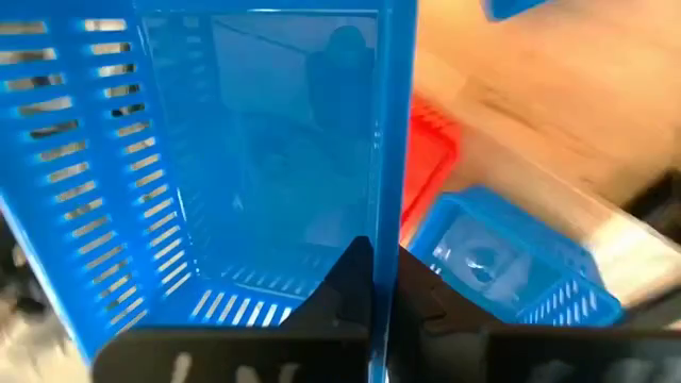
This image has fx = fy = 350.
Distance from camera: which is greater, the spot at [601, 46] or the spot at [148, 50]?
The spot at [601, 46].
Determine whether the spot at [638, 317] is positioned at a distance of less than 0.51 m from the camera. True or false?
True
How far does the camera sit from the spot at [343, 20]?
Estimated at 0.144 m.
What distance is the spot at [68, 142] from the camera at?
It's roughly 0.144 m from the lens.
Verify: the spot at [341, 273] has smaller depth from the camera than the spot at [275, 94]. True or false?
True
